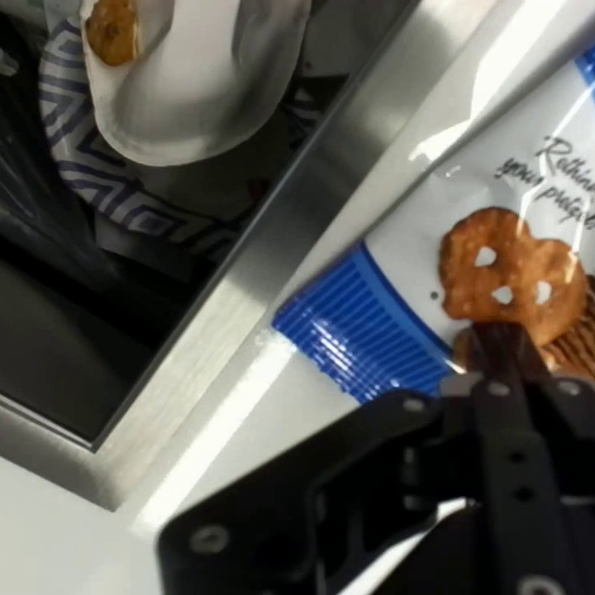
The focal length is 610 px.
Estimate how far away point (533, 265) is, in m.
0.165
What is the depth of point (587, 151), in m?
0.158
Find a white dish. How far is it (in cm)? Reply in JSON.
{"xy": [185, 102], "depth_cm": 28.9}
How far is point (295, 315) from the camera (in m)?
0.180
